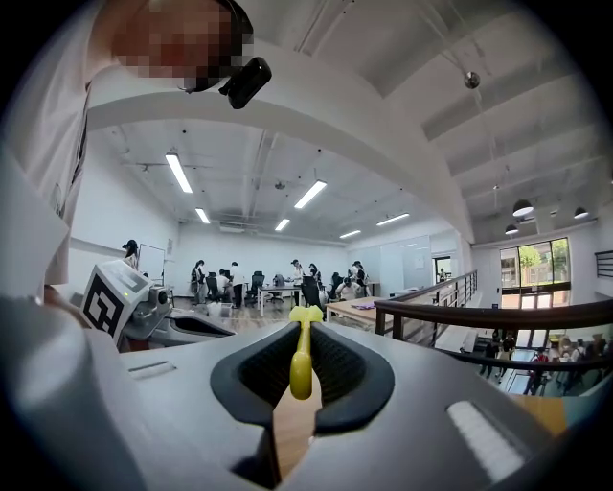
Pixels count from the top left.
- Length of the straight line joining pixel (373, 192) and pixel (211, 243) in m?
- 6.17 m
- Which one's nearer, pixel (211, 243) or pixel (407, 190)?
- pixel (407, 190)
- Estimate depth: pixel (351, 362). (in m)
- 0.06 m
- Give me the depth of pixel (383, 181). (in m)
- 3.63 m
- does pixel (373, 192) sit further than 9 m away from the lens
- no
- How far away does pixel (202, 250) sit from the point where this was shot in m?
- 4.99 m
- How far from the camera would you say pixel (247, 225) is in m?
- 5.58 m
